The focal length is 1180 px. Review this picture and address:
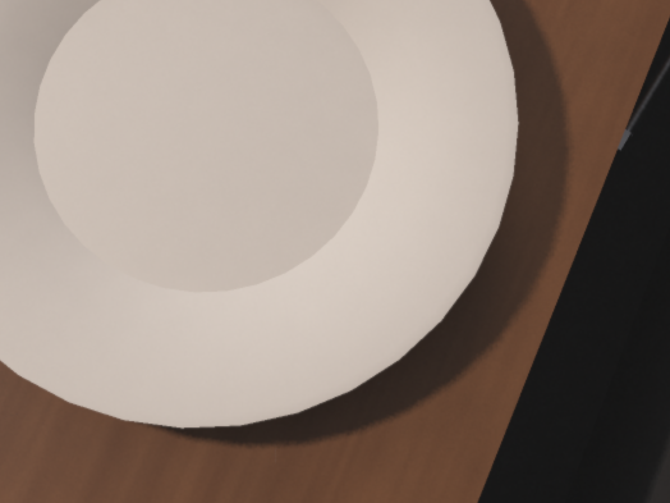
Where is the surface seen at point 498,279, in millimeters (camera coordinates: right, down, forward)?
(47, 8, 343)

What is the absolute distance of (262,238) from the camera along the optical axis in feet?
1.11

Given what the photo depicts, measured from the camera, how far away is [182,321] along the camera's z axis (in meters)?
0.33

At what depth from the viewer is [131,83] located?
34.7cm

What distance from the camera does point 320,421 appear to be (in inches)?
13.08

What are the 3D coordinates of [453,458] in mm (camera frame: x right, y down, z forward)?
(33, 58, 331)

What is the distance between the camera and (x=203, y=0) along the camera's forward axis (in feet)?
1.16

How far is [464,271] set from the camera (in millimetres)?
326

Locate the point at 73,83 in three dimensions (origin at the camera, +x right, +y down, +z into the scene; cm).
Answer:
(-7.8, -5.0, 34.6)

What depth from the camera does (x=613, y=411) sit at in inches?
18.83

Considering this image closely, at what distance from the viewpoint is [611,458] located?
1.471 ft

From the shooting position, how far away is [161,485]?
1.073 feet
